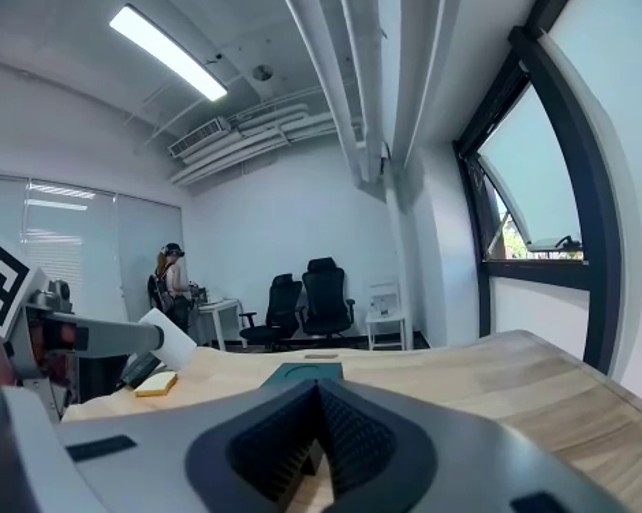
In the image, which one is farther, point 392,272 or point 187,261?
point 187,261

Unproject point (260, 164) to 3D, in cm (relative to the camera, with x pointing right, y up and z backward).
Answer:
(-91.4, 141.6, -297.8)

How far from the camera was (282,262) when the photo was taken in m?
2.800

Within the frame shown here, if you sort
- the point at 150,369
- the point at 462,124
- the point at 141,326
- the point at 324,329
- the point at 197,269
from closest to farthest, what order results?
the point at 141,326
the point at 150,369
the point at 462,124
the point at 324,329
the point at 197,269

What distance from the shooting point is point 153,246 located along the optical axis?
98.93 inches

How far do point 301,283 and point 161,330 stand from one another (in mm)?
2422

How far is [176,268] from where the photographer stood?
7.601ft

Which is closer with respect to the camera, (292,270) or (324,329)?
(324,329)

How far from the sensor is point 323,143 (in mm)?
2762

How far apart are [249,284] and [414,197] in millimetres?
2413

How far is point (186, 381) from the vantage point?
0.517 metres

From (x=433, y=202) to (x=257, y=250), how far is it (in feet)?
7.602

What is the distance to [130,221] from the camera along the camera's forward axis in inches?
86.41

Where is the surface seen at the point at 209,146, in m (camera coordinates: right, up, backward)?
(-1.491, 1.523, -2.467)

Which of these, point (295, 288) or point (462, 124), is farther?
point (295, 288)

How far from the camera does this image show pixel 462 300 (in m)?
1.266

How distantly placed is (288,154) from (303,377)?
307.0 centimetres

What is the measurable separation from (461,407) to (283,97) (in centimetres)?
306.6

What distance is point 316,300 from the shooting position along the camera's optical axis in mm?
2495

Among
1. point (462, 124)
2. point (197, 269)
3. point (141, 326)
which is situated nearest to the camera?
point (141, 326)

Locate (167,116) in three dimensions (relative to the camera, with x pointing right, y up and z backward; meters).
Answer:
(-2.164, 2.067, -2.277)

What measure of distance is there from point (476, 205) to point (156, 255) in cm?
370.5

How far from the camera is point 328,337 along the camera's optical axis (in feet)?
7.349
